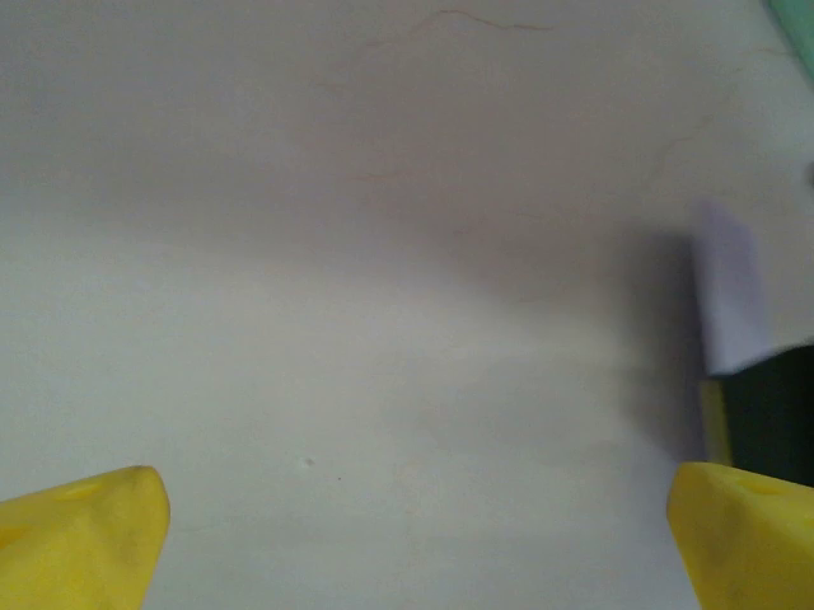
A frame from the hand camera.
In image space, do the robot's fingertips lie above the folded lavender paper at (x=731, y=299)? No.
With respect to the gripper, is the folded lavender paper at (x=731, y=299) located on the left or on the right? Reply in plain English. For alignment with the folded lavender paper at (x=731, y=299), the direction of travel is right.
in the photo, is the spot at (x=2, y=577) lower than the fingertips Yes.
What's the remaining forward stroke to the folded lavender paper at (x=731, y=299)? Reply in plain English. In the pointing direction, the distance still to close between the jaws and the folded lavender paper at (x=731, y=299) is 8.1 inches.
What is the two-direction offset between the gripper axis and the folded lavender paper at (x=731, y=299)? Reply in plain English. Aligning the claw with the folded lavender paper at (x=731, y=299) in the gripper frame takes 7.6 inches right and 2.2 inches down.
